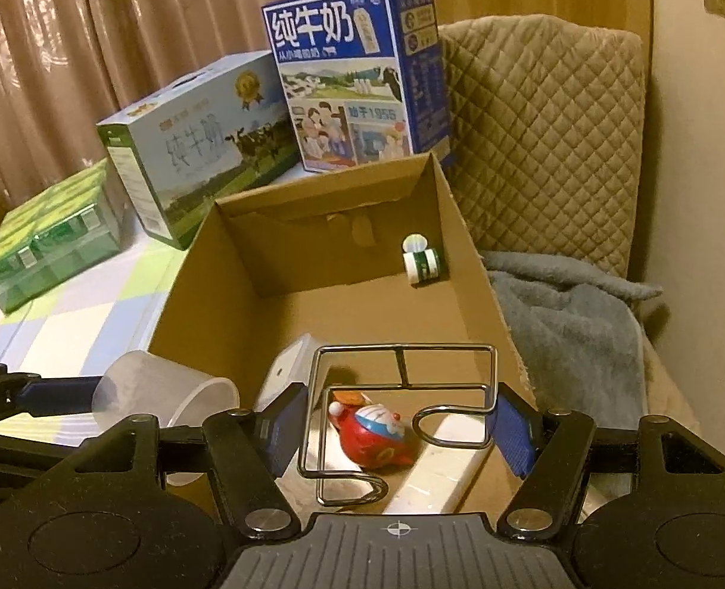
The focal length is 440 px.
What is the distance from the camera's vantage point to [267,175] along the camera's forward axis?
687 mm

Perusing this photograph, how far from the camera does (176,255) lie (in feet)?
1.967

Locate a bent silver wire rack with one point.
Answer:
(403, 387)

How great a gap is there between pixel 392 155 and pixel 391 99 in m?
0.083

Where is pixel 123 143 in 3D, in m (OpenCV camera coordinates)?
(-0.319, -0.195, 0.507)

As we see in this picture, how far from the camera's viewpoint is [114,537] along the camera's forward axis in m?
0.049

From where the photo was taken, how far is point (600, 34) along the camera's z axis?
1.757 feet

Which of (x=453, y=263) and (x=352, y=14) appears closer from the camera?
(x=453, y=263)

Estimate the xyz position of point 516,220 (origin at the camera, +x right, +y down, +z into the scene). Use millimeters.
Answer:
(262, -126, 723)

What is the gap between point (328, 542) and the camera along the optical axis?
2.15 inches

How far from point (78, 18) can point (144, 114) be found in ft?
3.999

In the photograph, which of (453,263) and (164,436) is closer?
(164,436)

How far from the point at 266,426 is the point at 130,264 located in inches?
23.98

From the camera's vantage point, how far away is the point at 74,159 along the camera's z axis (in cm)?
148.7

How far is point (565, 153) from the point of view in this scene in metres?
0.650

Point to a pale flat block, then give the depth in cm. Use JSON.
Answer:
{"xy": [441, 463], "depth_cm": 28.7}

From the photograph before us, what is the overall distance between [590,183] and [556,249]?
0.139 m

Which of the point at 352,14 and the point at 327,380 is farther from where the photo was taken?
the point at 352,14

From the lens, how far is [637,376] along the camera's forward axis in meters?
0.585
